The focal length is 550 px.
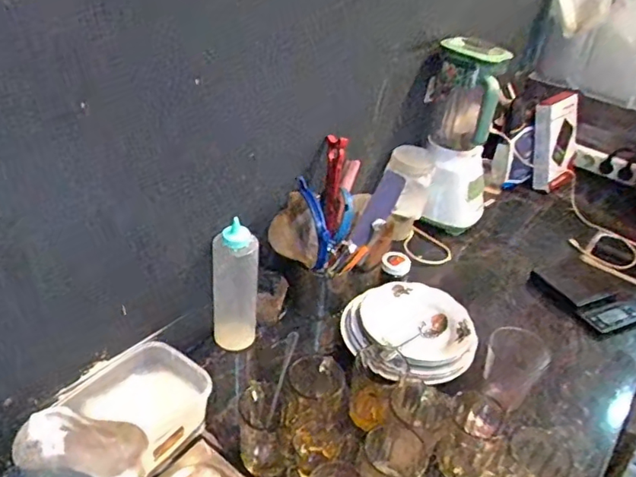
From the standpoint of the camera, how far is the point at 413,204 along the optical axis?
3.762 ft

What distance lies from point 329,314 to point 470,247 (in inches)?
16.88

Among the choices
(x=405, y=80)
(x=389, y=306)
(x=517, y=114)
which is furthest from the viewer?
(x=517, y=114)

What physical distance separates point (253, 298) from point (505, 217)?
0.764m

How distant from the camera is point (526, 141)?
54.51 inches

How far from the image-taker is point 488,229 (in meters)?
1.336

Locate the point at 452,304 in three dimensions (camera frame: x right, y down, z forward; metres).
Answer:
(0.230, 0.114, 0.938)

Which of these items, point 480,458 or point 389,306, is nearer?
point 480,458

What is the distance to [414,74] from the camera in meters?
1.074

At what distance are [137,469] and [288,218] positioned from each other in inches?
16.37

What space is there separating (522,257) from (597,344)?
1.110ft

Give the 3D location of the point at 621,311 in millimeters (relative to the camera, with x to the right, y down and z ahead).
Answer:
(598, 145, 1078)

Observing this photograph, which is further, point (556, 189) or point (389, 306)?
point (556, 189)

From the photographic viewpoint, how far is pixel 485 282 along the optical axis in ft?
3.719

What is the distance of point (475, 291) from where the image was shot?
114.1 centimetres

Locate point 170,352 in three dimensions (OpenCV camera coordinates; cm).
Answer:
(-21.3, 16.4, 78.7)

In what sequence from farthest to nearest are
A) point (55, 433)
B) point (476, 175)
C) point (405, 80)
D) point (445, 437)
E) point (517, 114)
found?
point (517, 114) > point (476, 175) > point (405, 80) > point (445, 437) > point (55, 433)

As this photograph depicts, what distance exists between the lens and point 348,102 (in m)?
1.128

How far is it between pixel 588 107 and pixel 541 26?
30.9 centimetres

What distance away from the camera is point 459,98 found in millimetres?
1115

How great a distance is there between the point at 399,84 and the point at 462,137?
194 mm

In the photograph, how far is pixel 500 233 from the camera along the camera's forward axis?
53.10 inches
